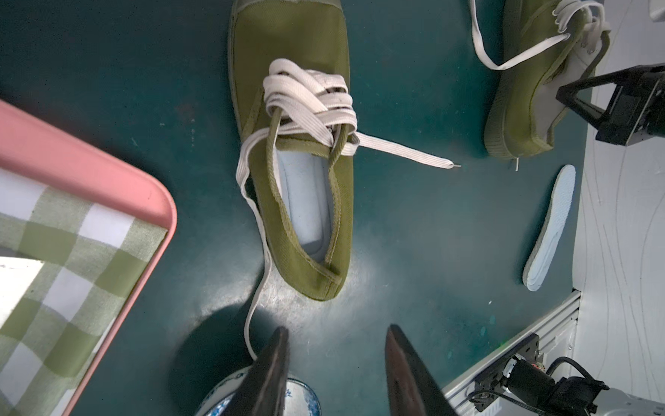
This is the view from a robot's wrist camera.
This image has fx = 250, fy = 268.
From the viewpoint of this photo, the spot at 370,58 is 26 centimeters away.
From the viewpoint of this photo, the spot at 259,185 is 17 centimeters away.
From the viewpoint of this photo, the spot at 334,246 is 22 centimeters away.
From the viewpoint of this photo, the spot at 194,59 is 19 centimeters away.
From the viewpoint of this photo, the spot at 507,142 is 34 centimeters away.
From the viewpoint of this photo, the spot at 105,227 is 17 centimeters away.
